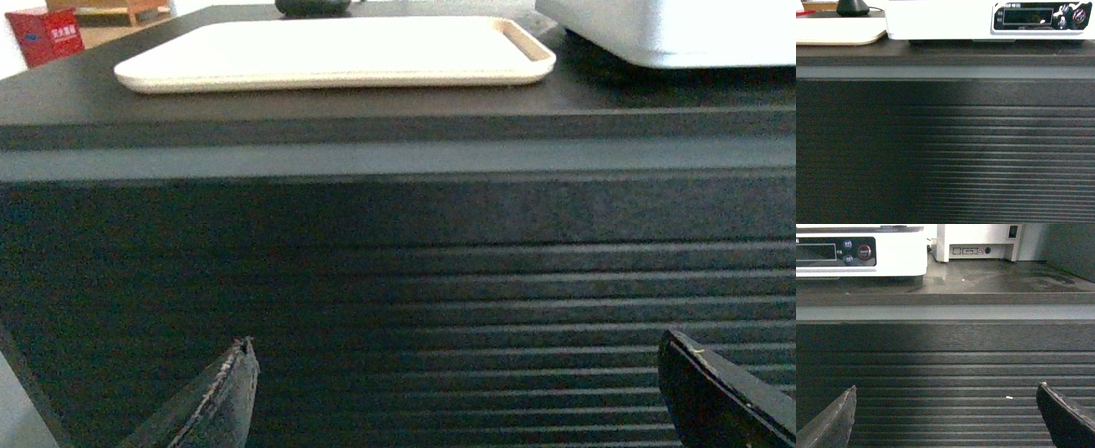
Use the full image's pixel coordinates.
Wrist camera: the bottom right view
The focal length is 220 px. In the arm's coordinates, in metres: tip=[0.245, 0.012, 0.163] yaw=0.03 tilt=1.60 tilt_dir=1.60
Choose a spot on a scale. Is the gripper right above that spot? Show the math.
Scale: pixel (892, 254)
Going straight down, the gripper lands at: (941, 426)
Offset right in the picture ≈ -0.051 m
Offset up in the picture ≈ 0.226 m
Picture right, in the arm's axes = (cos(yaw), sin(yaw)) = (cos(0.03), sin(0.03)) = (1.000, 0.030)
Picture up, in the arm's axes = (-sin(yaw), cos(yaw)) = (-0.030, 1.000)
Move = offset right × picture right + offset up × picture up = -0.051 × (1.000, 0.030) + 0.226 × (-0.030, 1.000) = (-0.058, 0.224) m
Goal = tip + move = (0.245, 0.012) + (-0.058, 0.224) = (0.187, 0.236) m
Length of the move = √((-0.058)² + 0.224²) = 0.231 m
Lined up (within 0.02 m)? 0.231 ≥ 0.02, so no
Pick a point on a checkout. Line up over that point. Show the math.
Checkout: pixel (963, 290)
Going straight down, the gripper lands at: (941, 426)
Offset right in the picture ≈ 0.043 m
Offset up in the picture ≈ 0.223 m
Picture right, in the arm's axes = (cos(yaw), sin(yaw)) = (cos(0.03), sin(0.03)) = (1.000, 0.030)
Picture up, in the arm's axes = (-sin(yaw), cos(yaw)) = (-0.030, 1.000)
Move = offset right × picture right + offset up × picture up = 0.043 × (1.000, 0.030) + 0.223 × (-0.030, 1.000) = (0.036, 0.224) m
Goal = tip + move = (0.245, 0.012) + (0.036, 0.224) = (0.281, 0.236) m
Length of the move = √(0.036² + 0.224²) = 0.227 m
Lined up before moving (within 0.02 m)? 0.227 ≥ 0.02, so no
